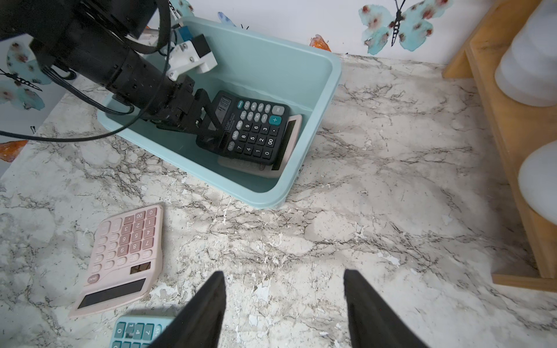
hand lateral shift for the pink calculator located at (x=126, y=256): left 247 mm
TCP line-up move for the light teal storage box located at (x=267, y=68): left 22 mm, then up 88 mm
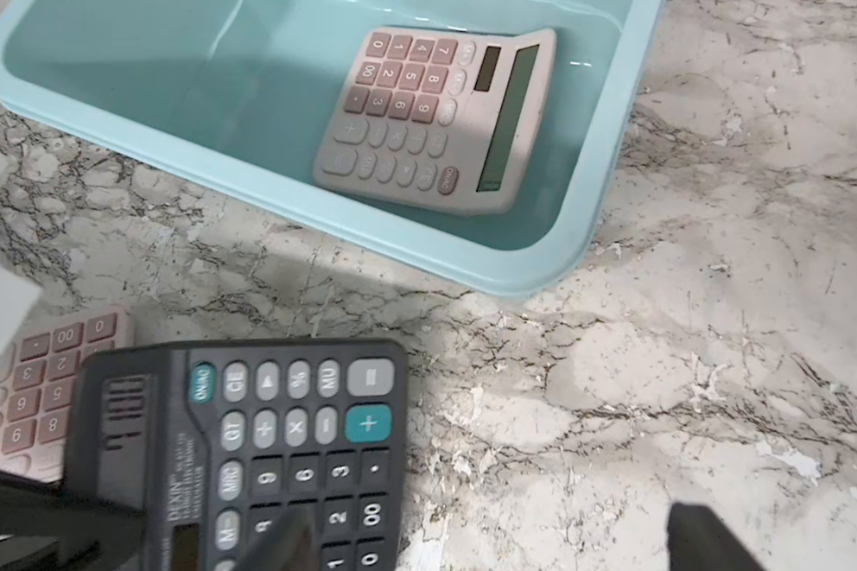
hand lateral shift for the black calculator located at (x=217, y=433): left 115 mm
